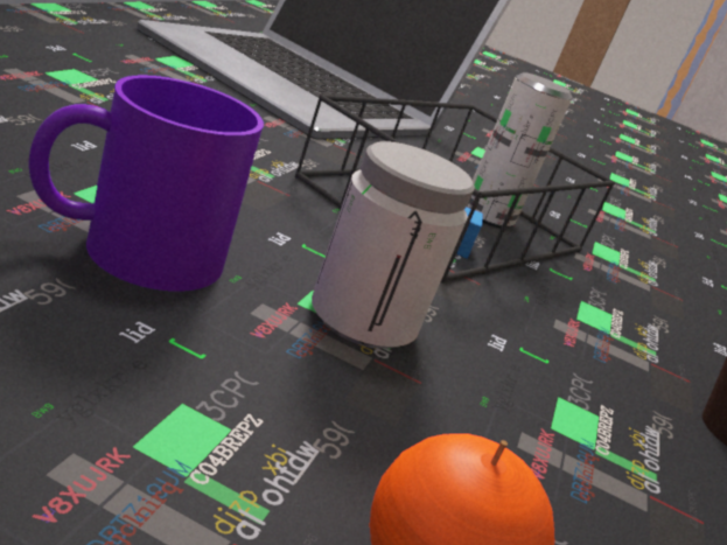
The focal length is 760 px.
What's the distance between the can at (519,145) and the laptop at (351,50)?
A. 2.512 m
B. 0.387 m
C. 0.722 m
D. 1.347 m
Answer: B
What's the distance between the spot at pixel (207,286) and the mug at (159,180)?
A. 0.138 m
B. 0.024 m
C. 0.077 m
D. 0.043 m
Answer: C
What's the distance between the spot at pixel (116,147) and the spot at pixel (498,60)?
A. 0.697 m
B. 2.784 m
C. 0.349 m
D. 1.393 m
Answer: D
